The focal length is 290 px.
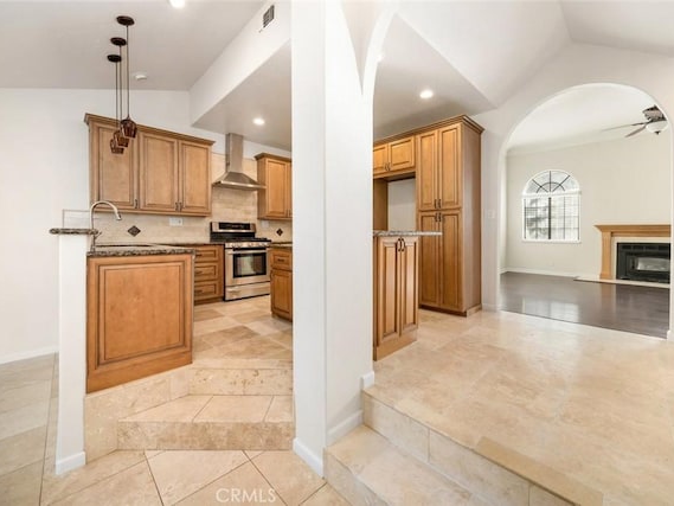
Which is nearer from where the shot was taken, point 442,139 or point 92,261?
point 92,261

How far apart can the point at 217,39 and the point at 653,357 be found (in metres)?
4.77

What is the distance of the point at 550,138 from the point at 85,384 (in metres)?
8.82

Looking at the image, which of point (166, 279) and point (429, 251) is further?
point (429, 251)

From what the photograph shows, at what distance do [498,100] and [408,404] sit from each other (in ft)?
12.0

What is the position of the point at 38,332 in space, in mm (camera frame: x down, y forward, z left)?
(855, 3145, 3220)

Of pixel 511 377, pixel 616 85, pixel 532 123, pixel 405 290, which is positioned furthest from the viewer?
pixel 532 123

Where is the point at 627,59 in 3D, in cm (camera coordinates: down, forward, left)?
(-187, 284, -282)

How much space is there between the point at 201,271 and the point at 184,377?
226 centimetres

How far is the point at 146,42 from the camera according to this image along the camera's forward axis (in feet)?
9.14

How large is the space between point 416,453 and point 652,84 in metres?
3.79

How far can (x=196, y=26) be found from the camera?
2703 millimetres

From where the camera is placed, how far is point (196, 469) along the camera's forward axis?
165 centimetres

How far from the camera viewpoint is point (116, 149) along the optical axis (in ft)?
10.5

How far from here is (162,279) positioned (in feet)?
6.77

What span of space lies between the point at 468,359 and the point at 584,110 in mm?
5485

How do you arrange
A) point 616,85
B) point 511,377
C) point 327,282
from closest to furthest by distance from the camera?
point 327,282, point 511,377, point 616,85

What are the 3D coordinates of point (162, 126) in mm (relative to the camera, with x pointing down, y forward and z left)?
(-1723, 3965, 2367)

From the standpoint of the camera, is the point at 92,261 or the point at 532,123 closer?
the point at 92,261

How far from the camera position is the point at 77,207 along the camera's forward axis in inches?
133

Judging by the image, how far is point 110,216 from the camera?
374 cm

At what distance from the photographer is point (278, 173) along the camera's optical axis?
16.9 ft

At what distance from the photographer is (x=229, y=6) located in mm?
2503
